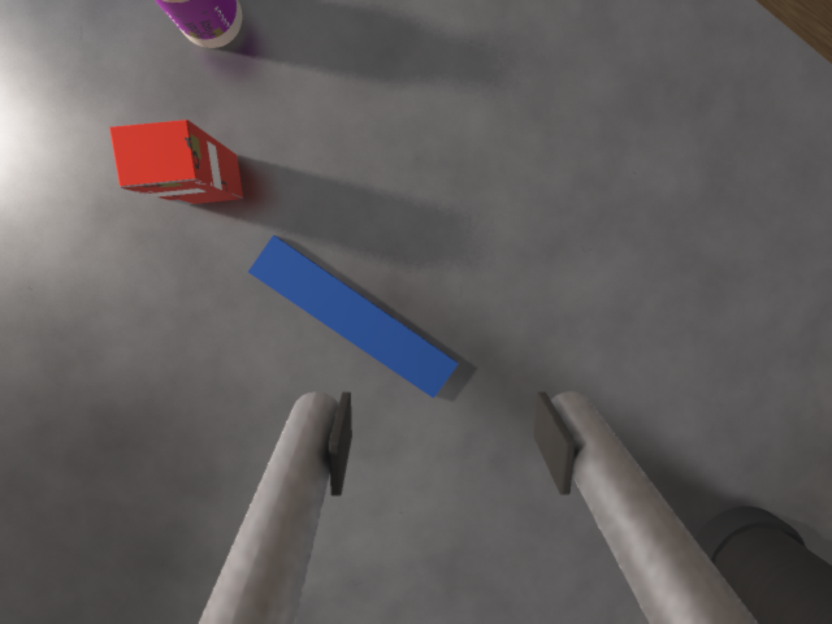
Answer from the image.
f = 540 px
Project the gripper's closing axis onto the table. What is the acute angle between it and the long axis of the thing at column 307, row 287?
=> 35°
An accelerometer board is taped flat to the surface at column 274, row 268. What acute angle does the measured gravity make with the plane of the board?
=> 90°
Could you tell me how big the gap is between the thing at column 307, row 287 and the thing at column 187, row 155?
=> 34 mm
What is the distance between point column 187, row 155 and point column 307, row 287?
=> 128 mm
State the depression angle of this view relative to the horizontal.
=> 82°
